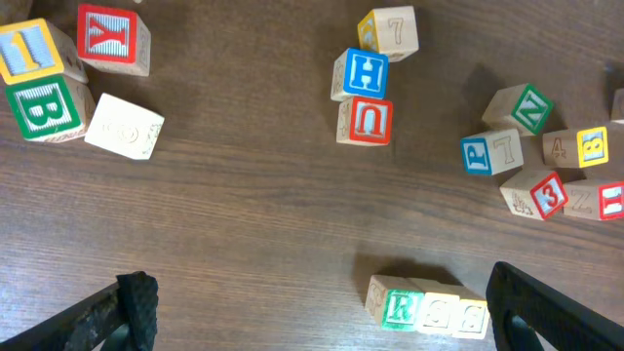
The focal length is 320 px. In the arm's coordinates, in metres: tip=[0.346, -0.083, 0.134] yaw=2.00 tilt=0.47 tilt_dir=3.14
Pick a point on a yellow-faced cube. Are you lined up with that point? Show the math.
Yellow-faced cube: at (386, 28)
Going straight down, the gripper lands at: (270, 215)
Error right in the image: about 0.076 m
Error up in the image: about 0.131 m
Image right, in the arm's axes = (cos(yaw), sin(yaw)) = (cos(2.00), sin(2.00)) = (-0.416, 0.909)
Image up, in the arm's axes = (-sin(yaw), cos(yaw)) = (-0.909, -0.416)
Move = error right * image right + error up * image up = 0.076 * (-0.416, 0.909) + 0.131 * (-0.909, -0.416) = (-0.151, 0.015) m
Target = tip + move = (0.346, -0.083) + (-0.151, 0.015) = (0.195, -0.068) m
Length of the move = sqrt((-0.151)^2 + 0.015^2) = 0.152 m
Lined up (within 0.02 m)? 0.152 >= 0.02, so no
